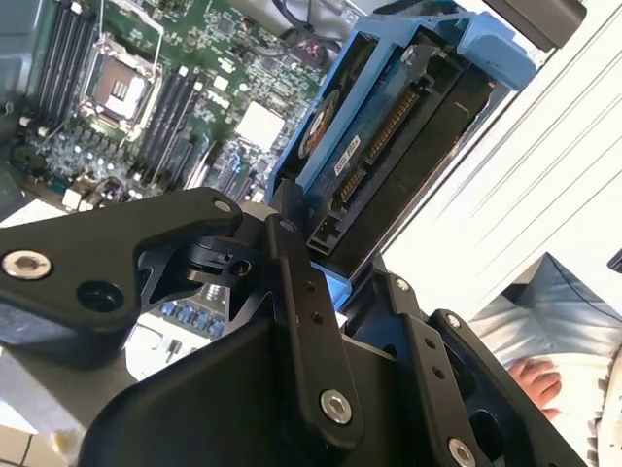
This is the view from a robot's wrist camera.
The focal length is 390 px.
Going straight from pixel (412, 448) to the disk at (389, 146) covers seven centimetres.
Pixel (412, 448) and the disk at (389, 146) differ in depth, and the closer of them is pixel (412, 448).
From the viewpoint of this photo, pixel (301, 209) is thirteen centimetres away.
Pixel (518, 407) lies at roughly nine centimetres from the camera.
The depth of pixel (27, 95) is forty-four centimetres.
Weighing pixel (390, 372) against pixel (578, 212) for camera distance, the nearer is pixel (390, 372).
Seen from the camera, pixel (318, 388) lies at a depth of seven centimetres.
